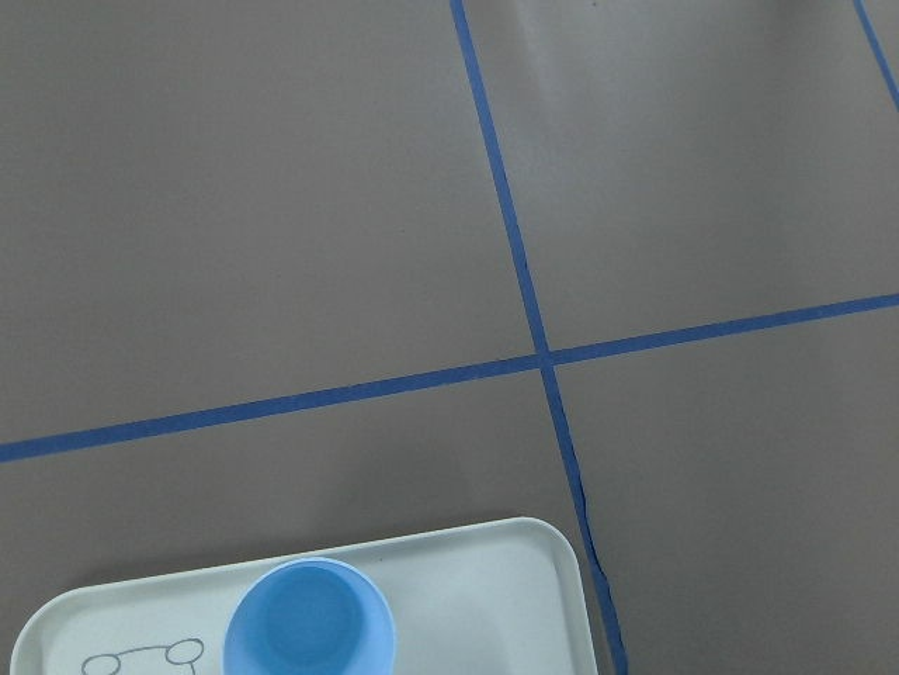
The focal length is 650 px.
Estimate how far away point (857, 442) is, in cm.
48.0
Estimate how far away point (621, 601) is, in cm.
41.1
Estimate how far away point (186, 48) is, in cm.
44.5
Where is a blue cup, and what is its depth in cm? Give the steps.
Position in the image: (311, 619)
Endpoints: (232, 616), (392, 616)
Apparent size = 392 − 232 = 160 px
Actual size ≈ 8.1 cm
Depth = focal length × actual size / apparent size = 650 × 8.1 / 160 = 32.9 cm
